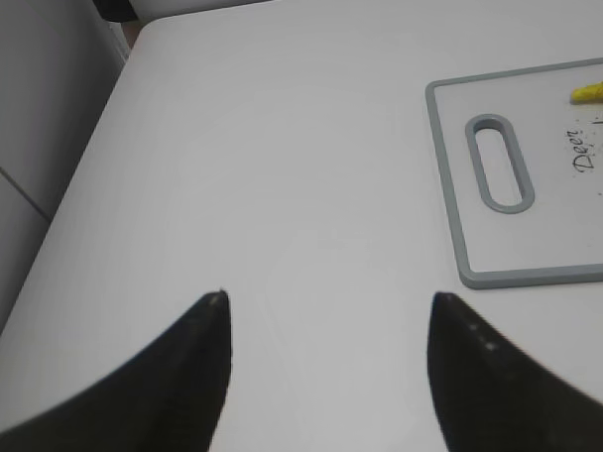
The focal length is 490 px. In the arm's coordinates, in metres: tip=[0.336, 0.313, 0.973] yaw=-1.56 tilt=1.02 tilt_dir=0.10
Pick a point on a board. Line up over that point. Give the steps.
Board: at (565, 231)
Where the gripper would land: below the image
Offset right in the image: about 0.152 m
Offset up in the image: about 0.158 m
Image right, in the arm's axes = (cos(yaw), sin(yaw)) = (cos(-1.56), sin(-1.56)) = (0.011, -1.000)
Image up, in the arm's axes = (-sin(yaw), cos(yaw)) = (1.000, 0.011)
Move = offset right * image right + offset up * image up = 0.152 * (0.011, -1.000) + 0.158 * (1.000, 0.011) = (0.160, -0.150) m
New position = tip + move = (0.336, 0.313) + (0.160, -0.150) = (0.496, 0.163) m
Distance to move = sqrt(0.160^2 + (-0.150)^2) = 0.219 m
Lined up before moving (within 0.02 m)? 0.219 >= 0.02, so no
